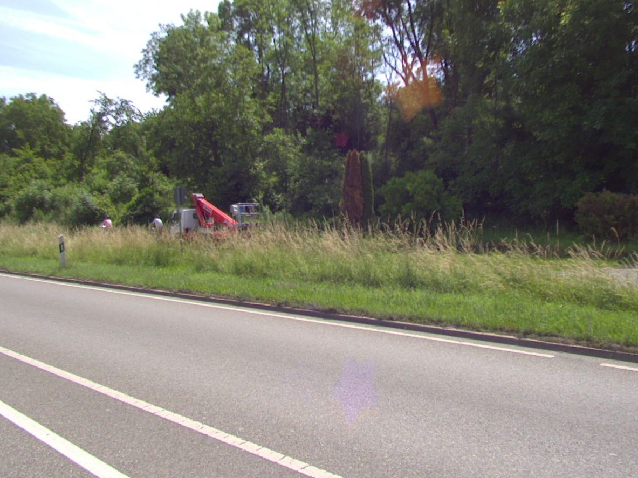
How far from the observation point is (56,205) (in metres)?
45.3

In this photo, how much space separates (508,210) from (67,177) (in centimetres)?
5189

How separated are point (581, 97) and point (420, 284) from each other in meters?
21.2

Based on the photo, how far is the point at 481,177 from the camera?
30.1 m

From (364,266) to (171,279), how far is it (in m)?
4.18

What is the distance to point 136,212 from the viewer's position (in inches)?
1490

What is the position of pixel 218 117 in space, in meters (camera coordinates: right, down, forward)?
(-7.40, -8.71, 39.44)

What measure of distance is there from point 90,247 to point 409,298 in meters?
13.5

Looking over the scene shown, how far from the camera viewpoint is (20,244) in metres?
22.0

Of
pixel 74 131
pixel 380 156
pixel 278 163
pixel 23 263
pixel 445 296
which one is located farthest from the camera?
pixel 74 131

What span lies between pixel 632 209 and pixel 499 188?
31.7ft

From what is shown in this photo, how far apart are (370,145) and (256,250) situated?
40.9 metres

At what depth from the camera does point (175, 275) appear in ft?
43.6

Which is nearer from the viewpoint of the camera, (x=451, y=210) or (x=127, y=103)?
(x=451, y=210)

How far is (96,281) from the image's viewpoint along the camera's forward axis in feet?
43.7

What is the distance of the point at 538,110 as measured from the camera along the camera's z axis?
2677 centimetres

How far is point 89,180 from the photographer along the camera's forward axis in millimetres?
58727

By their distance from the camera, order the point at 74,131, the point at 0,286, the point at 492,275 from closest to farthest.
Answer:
the point at 492,275, the point at 0,286, the point at 74,131

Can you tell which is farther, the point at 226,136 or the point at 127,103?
the point at 127,103

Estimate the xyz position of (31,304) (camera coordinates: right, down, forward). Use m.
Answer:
(-5.50, 1.21, 10.39)

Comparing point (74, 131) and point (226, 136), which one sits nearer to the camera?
point (226, 136)

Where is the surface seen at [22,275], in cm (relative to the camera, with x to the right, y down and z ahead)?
(-877, 103, 1604)

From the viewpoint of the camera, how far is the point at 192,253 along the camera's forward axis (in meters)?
16.8
